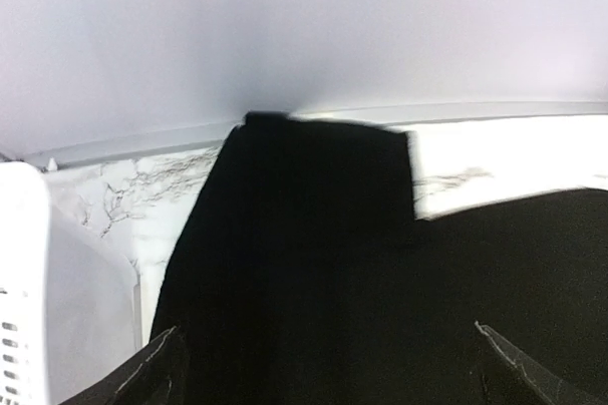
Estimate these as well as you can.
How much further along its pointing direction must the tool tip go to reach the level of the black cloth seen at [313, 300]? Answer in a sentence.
The black cloth seen at [313, 300] is 0.147 m ahead.
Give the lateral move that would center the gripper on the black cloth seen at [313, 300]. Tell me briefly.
About 0.010 m left, I think.
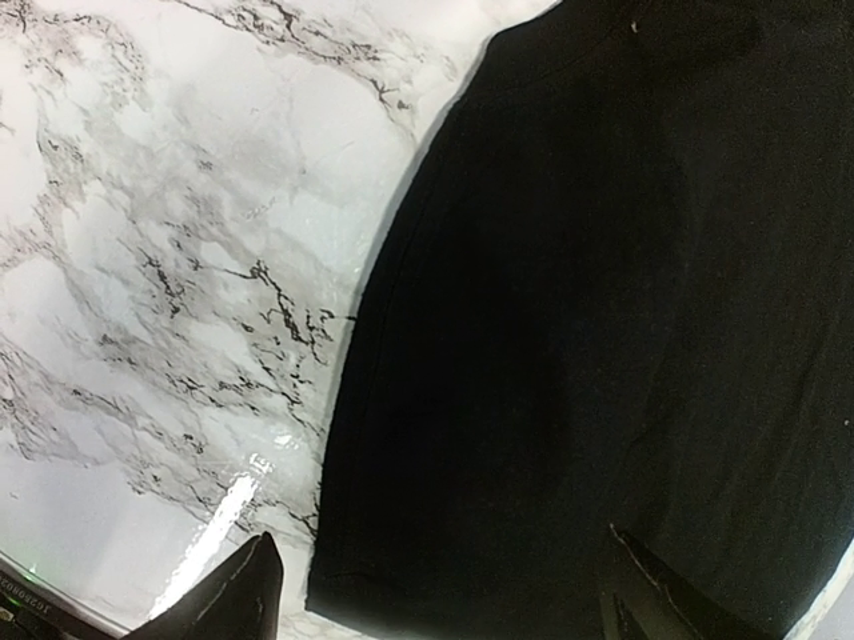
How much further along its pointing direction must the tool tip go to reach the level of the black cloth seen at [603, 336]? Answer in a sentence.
The black cloth seen at [603, 336] is 0.082 m ahead.
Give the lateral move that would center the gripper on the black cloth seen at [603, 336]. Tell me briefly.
About 0.061 m right, I think.
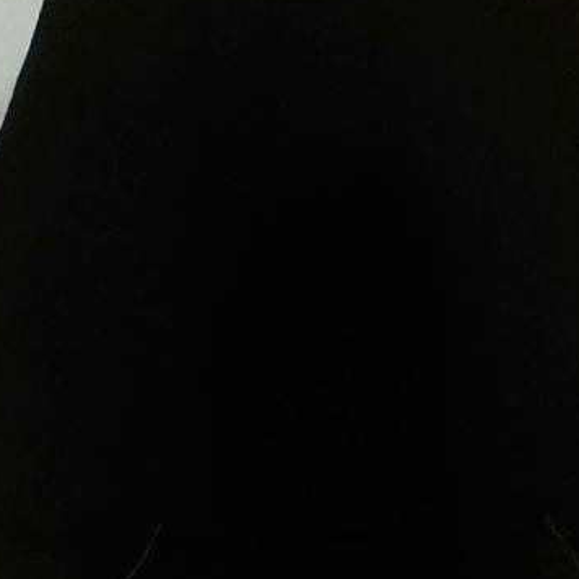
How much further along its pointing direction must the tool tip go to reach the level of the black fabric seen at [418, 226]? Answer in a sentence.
The black fabric seen at [418, 226] is 0.035 m ahead.
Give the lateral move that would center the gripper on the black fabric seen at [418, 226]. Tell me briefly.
About 0.012 m right, I think.
